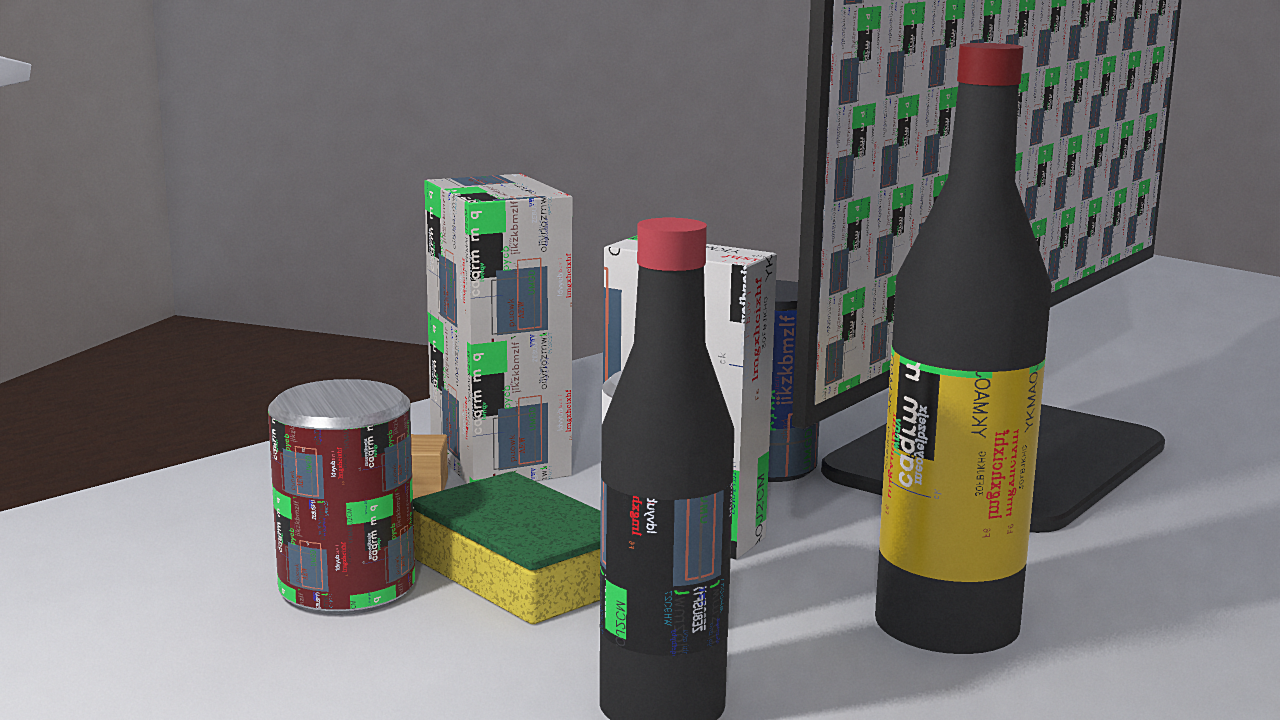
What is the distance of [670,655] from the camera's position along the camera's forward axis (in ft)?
2.319

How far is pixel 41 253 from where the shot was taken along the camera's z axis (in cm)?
393.6

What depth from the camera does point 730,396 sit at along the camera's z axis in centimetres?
88.1

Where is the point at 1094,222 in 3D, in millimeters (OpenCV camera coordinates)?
(327, -99, 1130)

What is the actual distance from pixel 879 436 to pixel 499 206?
0.318m

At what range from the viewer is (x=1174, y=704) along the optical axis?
0.752 meters

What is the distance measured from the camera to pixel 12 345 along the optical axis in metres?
3.875

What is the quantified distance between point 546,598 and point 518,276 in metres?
0.237

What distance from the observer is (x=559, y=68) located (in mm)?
3885

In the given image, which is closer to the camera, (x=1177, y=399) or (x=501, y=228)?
(x=501, y=228)

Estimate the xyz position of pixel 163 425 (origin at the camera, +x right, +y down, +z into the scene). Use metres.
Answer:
(-1.082, 0.149, 3.568)

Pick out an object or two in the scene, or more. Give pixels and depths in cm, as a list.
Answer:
- bottle [666, 498]: 68.5 cm
- can [342, 495]: 80.8 cm

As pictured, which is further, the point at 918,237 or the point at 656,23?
the point at 656,23

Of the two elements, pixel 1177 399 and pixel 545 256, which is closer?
pixel 545 256

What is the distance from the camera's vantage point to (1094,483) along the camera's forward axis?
3.302 feet

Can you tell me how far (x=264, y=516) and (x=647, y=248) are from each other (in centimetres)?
39.6

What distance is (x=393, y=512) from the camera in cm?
82.7

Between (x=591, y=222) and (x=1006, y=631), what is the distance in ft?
10.540
